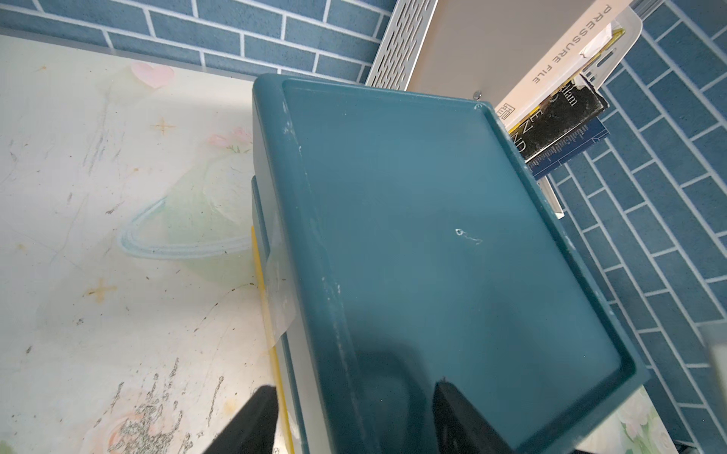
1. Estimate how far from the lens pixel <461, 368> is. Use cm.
11.3 centimetres
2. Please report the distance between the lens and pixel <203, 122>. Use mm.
377 millimetres
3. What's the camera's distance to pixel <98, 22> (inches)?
14.4 inches
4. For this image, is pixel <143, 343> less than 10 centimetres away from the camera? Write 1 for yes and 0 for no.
0
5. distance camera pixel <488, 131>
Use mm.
198 millimetres
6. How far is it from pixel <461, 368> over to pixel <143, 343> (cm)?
30.0 centimetres
